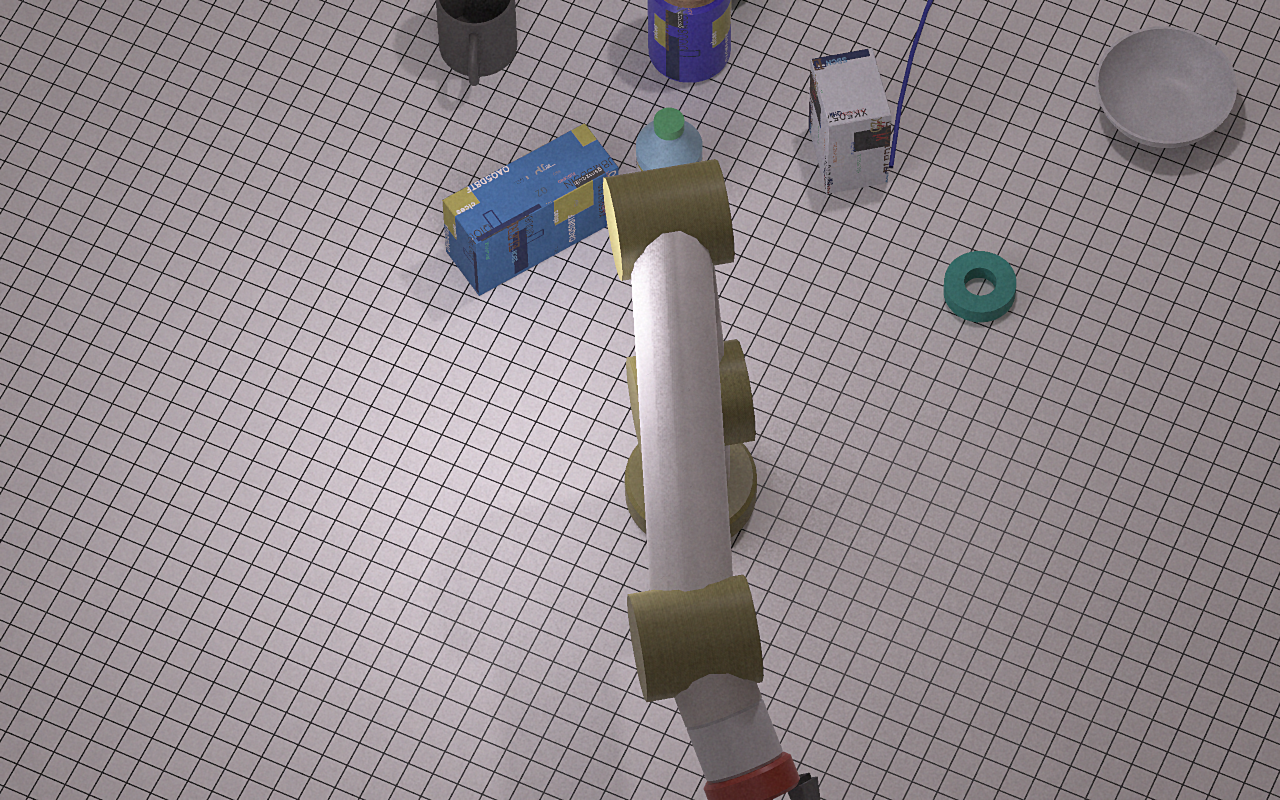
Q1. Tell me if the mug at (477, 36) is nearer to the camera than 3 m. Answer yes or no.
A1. no

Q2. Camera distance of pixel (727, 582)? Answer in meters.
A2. 4.59 m

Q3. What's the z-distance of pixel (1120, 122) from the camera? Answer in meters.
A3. 5.21 m

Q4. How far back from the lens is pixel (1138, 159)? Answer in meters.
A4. 5.20 m

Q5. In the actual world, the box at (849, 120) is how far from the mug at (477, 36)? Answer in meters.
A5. 0.39 m

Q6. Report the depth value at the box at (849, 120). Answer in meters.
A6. 5.08 m

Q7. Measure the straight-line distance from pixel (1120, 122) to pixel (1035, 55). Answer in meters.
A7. 0.12 m

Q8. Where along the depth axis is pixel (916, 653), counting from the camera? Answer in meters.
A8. 4.92 m

